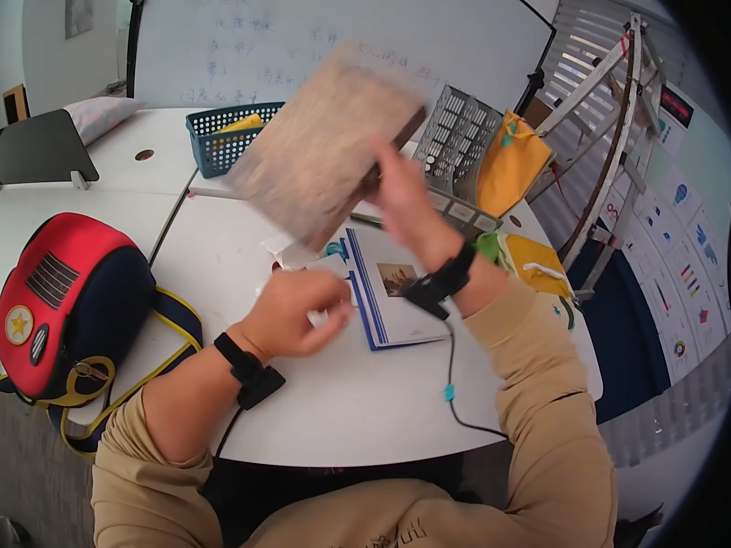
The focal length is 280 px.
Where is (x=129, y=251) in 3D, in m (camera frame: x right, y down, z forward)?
(-0.326, -0.030, 0.287)

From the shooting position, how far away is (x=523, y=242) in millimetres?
595

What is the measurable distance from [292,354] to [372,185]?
0.778 ft

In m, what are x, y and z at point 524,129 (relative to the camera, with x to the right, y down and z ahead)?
(0.414, -0.350, 0.551)

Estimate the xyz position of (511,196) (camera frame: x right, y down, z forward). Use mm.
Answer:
(367, -185, 607)

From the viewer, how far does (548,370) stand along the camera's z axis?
27.1 centimetres

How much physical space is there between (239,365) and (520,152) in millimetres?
745

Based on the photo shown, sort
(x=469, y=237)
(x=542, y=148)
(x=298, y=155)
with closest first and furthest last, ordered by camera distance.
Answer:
(x=298, y=155) → (x=542, y=148) → (x=469, y=237)

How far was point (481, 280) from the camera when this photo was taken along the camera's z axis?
1.043 ft

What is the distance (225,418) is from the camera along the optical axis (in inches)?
11.21

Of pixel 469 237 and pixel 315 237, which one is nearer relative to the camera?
pixel 315 237

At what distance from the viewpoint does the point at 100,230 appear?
0.291 metres

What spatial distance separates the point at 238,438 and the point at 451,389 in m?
0.315

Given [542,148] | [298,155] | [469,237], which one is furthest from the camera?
[469,237]

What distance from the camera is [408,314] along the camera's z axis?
487 millimetres

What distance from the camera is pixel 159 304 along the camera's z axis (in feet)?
1.144

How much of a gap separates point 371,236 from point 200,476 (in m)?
0.510

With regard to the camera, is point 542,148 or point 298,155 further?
point 542,148

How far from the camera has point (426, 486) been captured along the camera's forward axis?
0.383 meters

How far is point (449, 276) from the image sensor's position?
0.334 metres

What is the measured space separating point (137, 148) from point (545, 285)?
3.726 feet

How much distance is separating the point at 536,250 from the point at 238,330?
64.5cm
